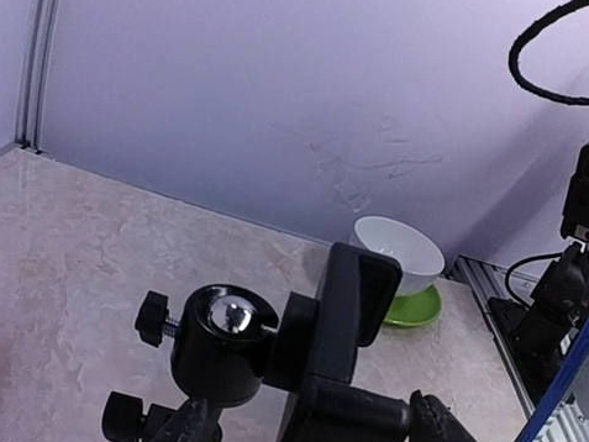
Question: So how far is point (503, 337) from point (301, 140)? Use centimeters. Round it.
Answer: ~39 centimeters

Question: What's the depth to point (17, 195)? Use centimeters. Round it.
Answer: ~45 centimeters

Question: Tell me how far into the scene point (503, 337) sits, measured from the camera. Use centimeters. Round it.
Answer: ~52 centimeters

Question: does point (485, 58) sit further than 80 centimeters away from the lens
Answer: No

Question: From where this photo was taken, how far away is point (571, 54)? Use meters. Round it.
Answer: ~0.53 meters

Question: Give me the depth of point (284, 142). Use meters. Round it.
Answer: ~0.61 meters

